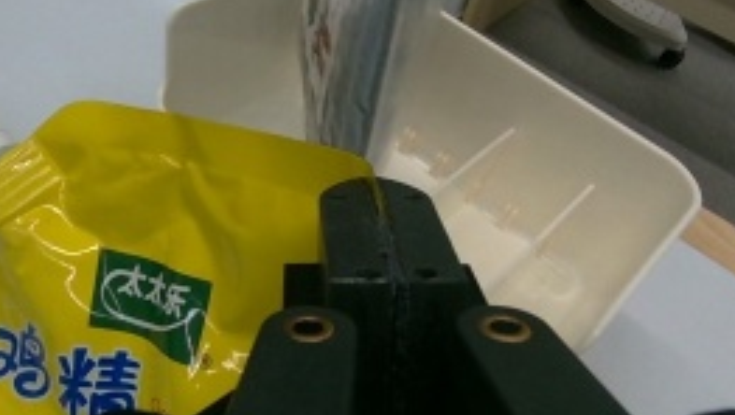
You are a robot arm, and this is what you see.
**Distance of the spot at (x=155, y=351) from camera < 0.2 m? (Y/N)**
Y

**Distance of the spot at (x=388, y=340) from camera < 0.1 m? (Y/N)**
Y

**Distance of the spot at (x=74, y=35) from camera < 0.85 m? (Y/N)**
Y

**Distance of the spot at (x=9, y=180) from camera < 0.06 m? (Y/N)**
N

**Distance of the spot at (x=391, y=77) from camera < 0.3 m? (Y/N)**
Y

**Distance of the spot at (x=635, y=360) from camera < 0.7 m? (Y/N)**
Y

